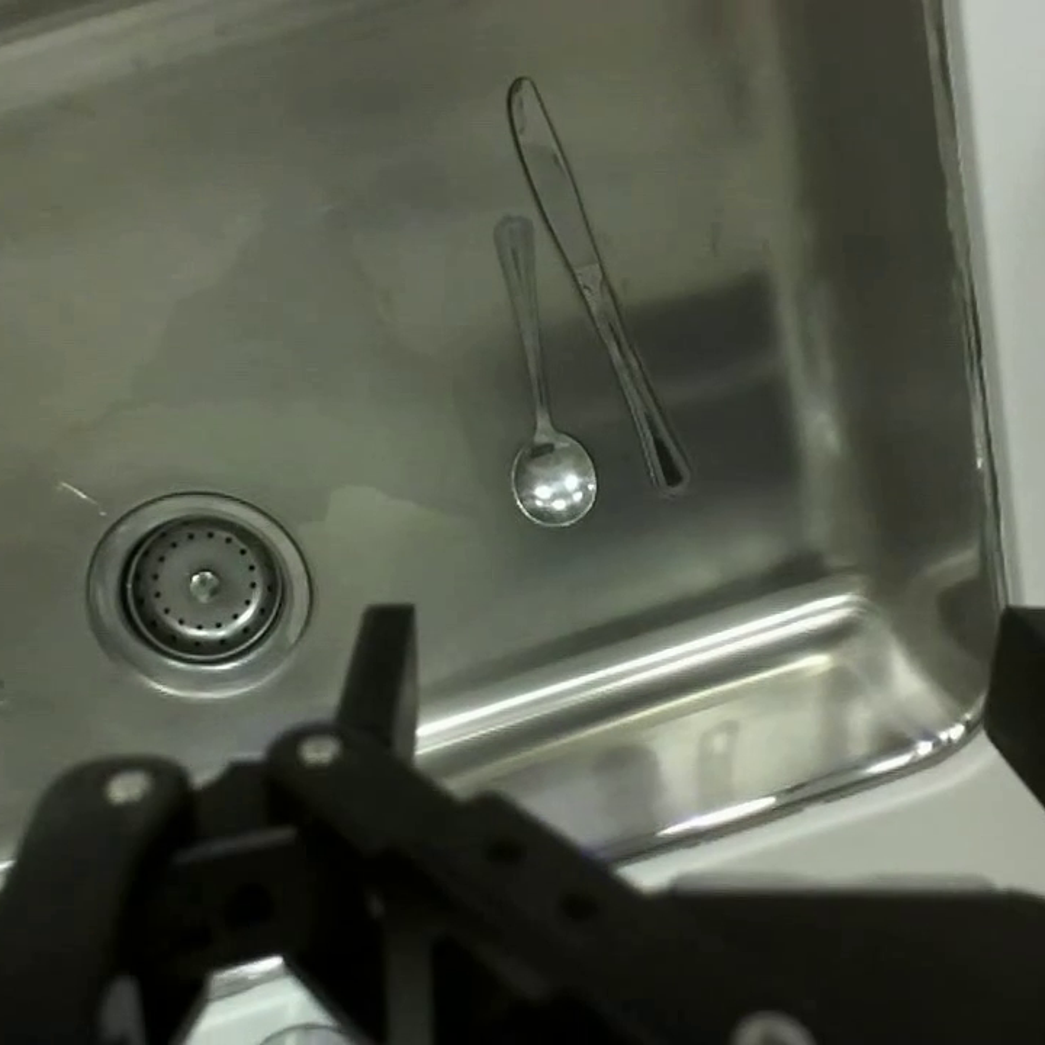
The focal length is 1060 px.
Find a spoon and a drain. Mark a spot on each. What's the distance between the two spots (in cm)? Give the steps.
Spoon: pixel (553, 469), depth ≈ 55.3 cm
Drain: pixel (198, 589), depth ≈ 55.3 cm
Gap across the image ≈ 19.5 cm
Depth gap = 55.3 - 55.3 = 0.0 cm
Total distance = sqrt(gap across the image^2 + depth gap^2) = sqrt(19.5^2 + 0.0^2) = 19.5 cm
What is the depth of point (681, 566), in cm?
58.1
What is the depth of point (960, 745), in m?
0.488
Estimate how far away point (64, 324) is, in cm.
49.2
